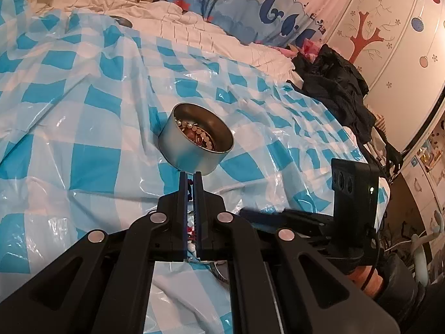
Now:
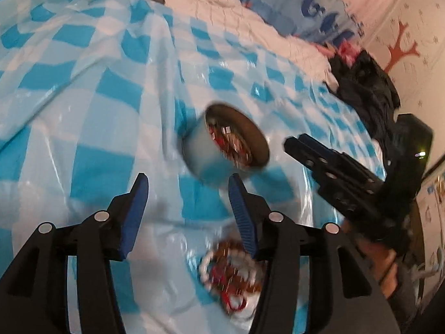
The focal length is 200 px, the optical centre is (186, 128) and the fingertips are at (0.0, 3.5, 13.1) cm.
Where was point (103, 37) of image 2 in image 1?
[83, 60]
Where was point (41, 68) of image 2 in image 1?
[37, 86]
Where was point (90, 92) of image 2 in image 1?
[80, 104]
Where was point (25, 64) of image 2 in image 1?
[22, 84]
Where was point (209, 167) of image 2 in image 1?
[182, 156]
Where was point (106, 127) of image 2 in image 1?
[96, 129]
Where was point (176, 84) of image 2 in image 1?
[148, 94]
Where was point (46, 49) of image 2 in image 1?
[38, 72]
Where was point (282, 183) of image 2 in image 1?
[250, 166]
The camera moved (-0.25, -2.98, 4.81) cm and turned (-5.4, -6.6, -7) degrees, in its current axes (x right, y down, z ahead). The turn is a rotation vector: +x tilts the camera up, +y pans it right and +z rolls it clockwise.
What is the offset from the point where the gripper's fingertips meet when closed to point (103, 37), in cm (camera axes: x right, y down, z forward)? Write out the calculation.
Match in image 1: (83, 60)
Lens distortion: too large to triangulate
Depth by eye ≈ 25.2 cm
Right of the camera ≈ -12.1 cm
Down from the camera ≈ -13.2 cm
From the fingertips = (right, down, depth) − fingertips = (-12.1, -13.2, 25.2) − (0.0, 3.5, 13.1) = (-12.1, -16.7, 12.1) cm
Between the fingers? no
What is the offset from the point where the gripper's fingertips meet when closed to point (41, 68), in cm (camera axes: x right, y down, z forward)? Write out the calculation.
Match in image 1: (37, 86)
Lens distortion: too large to triangulate
Depth by eye ≈ 17.0 cm
Right of the camera ≈ -16.0 cm
Down from the camera ≈ -6.5 cm
From the fingertips = (right, down, depth) − fingertips = (-16.0, -6.5, 17.0) − (0.0, 3.5, 13.1) = (-16.0, -10.0, 3.9) cm
Between the fingers? no
